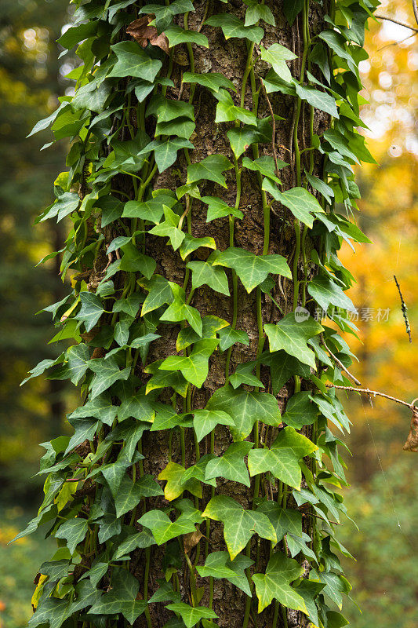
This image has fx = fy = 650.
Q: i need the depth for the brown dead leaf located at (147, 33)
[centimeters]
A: 51.9 centimeters
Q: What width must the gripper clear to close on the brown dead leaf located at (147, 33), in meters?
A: 0.036 meters
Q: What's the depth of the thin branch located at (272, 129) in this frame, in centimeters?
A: 51.6 centimeters
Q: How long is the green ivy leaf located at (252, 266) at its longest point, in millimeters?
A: 60 millimeters
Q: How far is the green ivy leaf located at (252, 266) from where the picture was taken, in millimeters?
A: 503 millimeters
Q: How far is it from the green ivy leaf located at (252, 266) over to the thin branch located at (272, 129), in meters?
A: 0.112 meters
